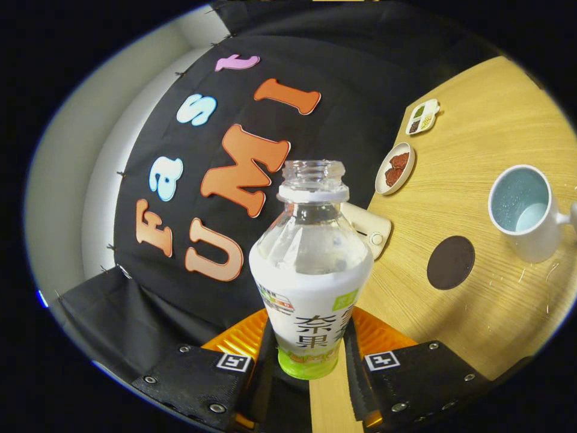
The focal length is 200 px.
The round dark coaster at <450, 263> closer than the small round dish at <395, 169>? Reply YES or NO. YES
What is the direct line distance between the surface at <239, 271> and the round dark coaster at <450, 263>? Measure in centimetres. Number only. 74.8
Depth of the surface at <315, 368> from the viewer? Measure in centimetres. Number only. 11.2
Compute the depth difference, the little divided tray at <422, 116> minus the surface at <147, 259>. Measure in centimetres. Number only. -37.3
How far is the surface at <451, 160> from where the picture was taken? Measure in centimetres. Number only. 29.2
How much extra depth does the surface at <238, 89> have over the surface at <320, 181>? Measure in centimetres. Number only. 61.0
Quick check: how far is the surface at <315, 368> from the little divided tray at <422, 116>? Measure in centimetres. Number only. 74.4
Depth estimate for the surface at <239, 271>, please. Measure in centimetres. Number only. 78.3
